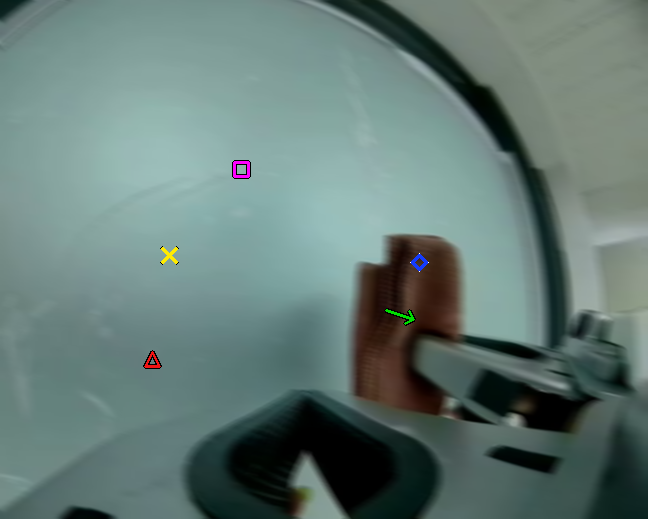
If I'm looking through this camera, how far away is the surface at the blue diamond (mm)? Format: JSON {"result_mm": 125}
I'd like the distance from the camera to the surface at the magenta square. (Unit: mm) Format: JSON {"result_mm": 179}
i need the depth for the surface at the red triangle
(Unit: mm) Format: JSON {"result_mm": 109}
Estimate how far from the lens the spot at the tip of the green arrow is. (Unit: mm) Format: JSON {"result_mm": 128}
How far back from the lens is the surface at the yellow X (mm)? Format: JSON {"result_mm": 134}
